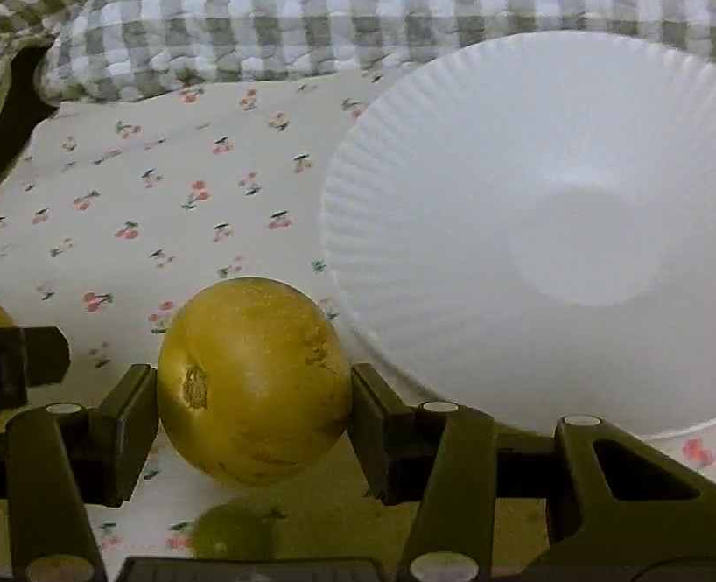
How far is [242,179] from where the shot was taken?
1.091 feet

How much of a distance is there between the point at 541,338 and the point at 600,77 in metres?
0.137

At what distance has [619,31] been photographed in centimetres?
32.4

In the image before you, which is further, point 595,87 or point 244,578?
point 595,87

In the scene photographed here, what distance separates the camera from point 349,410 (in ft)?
0.432

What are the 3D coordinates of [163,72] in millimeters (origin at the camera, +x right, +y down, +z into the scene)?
(-122, -140, 386)

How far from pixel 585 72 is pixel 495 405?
17.9cm

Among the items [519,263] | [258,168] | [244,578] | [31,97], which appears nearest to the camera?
[244,578]

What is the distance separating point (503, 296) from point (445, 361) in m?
0.054

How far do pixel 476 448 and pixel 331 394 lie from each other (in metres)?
0.045

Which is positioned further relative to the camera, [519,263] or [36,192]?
[36,192]

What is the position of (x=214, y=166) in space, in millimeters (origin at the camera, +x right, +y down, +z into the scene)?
(-77, -66, 338)

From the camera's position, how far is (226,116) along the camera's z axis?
14.33 inches

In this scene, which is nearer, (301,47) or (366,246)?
(366,246)

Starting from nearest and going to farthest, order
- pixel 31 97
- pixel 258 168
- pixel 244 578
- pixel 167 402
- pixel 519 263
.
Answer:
pixel 244 578 < pixel 167 402 < pixel 519 263 < pixel 258 168 < pixel 31 97

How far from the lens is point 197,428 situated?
126 mm

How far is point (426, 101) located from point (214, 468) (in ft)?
0.689

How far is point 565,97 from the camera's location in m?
0.288

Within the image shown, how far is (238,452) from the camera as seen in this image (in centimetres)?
12.4

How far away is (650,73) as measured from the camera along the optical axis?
0.903 feet

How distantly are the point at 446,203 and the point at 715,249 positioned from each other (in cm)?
11.6

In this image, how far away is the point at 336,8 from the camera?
1.149ft

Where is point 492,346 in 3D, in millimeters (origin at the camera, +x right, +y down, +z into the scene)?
(47, 19, 222)
